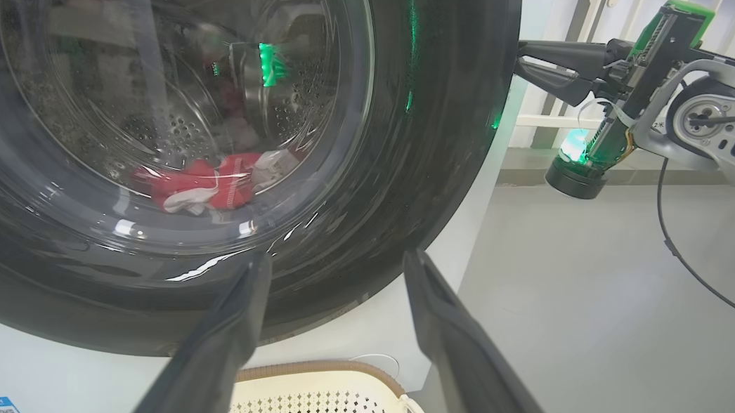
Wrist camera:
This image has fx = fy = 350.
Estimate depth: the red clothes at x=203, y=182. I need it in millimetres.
348
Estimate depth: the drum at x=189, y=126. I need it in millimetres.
322
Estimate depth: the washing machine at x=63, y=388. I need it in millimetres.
329
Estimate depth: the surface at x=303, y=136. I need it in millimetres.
328
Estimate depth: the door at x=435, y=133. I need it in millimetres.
262
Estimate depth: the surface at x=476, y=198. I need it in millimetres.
358
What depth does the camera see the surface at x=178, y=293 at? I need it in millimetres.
298
